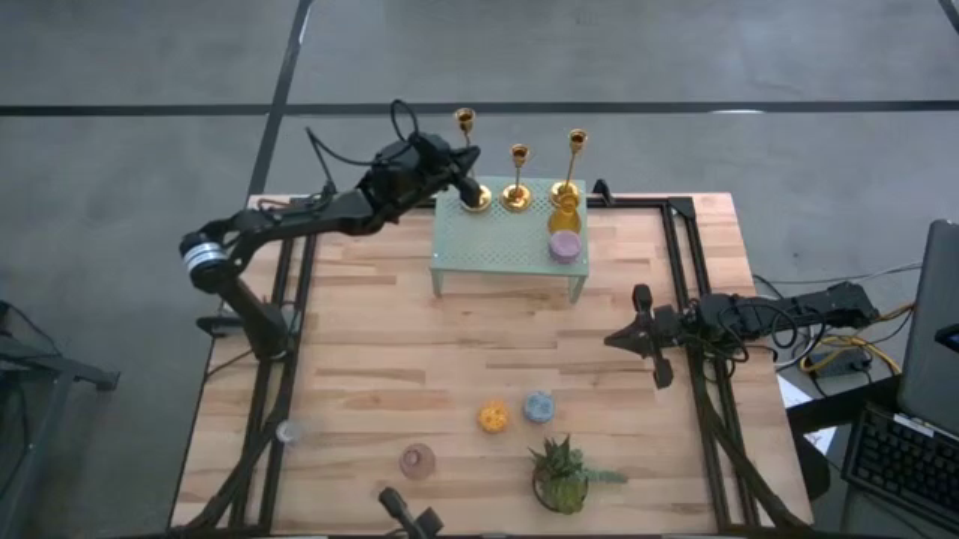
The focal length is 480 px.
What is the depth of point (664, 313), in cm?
81.7
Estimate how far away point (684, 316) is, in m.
0.861
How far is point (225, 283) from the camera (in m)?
0.710
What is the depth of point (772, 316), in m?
0.844
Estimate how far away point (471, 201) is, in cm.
83.9
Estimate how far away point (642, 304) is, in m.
0.910
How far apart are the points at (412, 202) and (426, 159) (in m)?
0.078
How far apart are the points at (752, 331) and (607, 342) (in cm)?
24.9
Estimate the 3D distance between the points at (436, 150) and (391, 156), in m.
0.078
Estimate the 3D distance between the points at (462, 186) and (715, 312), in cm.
47.1
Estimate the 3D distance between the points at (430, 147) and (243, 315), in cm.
44.0
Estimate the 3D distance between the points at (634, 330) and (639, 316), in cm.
2.6
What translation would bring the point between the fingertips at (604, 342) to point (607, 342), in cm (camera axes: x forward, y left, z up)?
-0.7, -0.4, 0.1
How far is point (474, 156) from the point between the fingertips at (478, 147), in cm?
2.4
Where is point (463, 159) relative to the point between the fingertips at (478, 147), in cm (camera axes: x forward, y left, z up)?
-3.4, 2.7, -3.1
